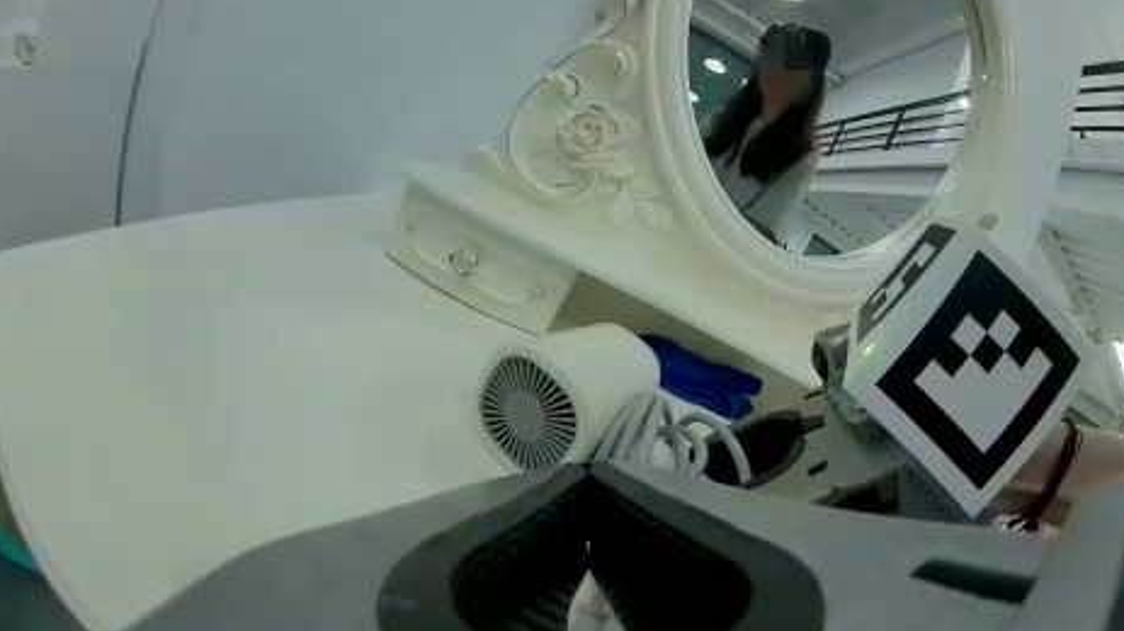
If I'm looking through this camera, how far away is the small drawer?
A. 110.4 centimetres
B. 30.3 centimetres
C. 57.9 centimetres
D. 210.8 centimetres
B
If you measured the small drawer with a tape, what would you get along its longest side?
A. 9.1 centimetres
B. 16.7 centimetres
B
